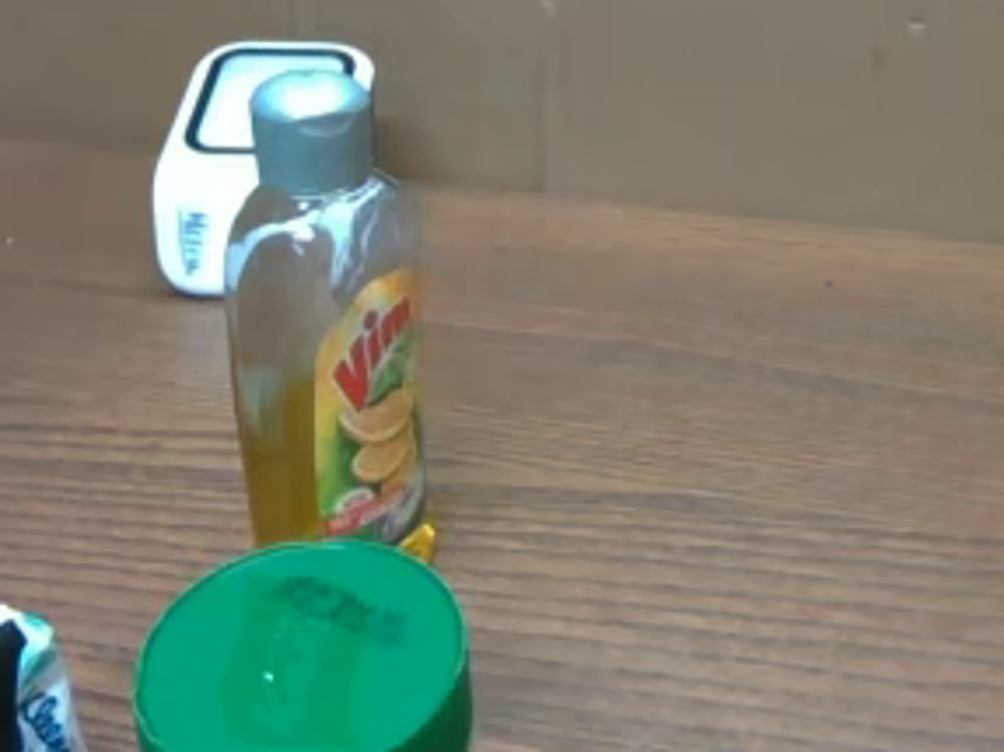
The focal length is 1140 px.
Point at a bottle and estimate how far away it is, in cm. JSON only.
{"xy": [323, 243], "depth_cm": 29.9}
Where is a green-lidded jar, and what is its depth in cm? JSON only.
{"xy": [299, 690], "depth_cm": 21.7}
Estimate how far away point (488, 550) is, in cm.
37.8
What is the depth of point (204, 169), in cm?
51.5
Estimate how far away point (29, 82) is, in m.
0.714
